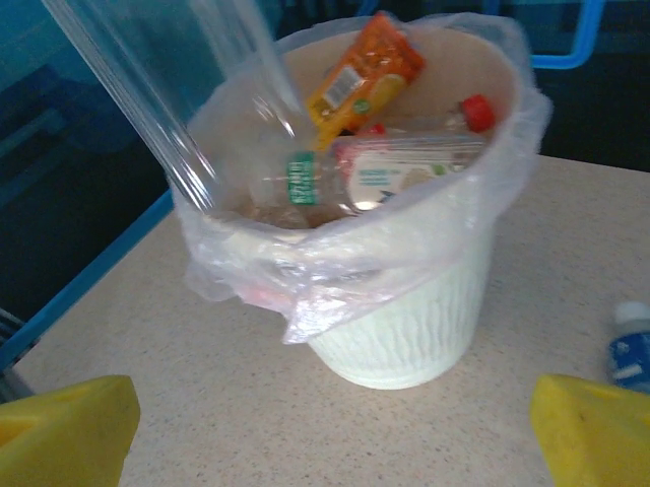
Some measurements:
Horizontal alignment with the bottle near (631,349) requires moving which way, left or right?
right
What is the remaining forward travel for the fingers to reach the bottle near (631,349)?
around 0.219 meters
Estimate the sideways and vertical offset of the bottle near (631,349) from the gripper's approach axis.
0.281 meters right, then 0.175 meters down
